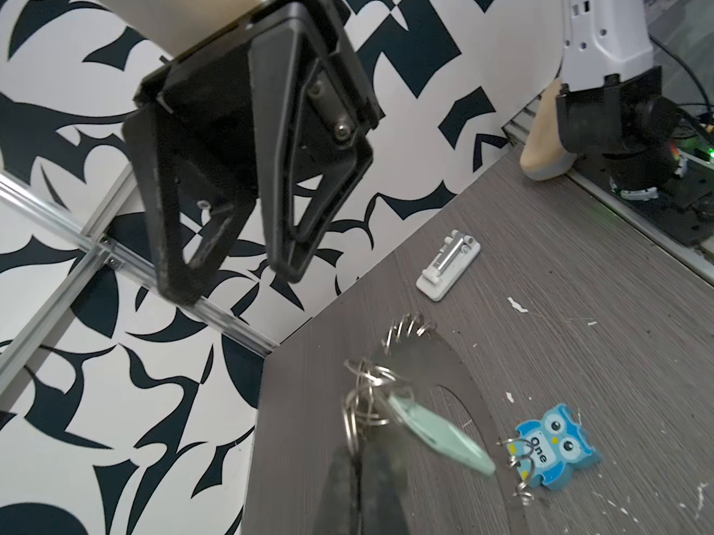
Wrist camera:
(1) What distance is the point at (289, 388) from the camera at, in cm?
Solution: 73.1cm, roughly.
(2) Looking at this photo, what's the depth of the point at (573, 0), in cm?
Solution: Roughly 33.0cm from the viewpoint.
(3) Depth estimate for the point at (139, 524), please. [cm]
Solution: Maybe 53.5cm.
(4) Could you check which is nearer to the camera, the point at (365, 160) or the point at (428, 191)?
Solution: The point at (365, 160) is nearer the lens.
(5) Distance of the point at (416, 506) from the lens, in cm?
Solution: I'd say 40.9cm.
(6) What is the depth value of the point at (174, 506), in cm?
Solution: 58.2cm, roughly.
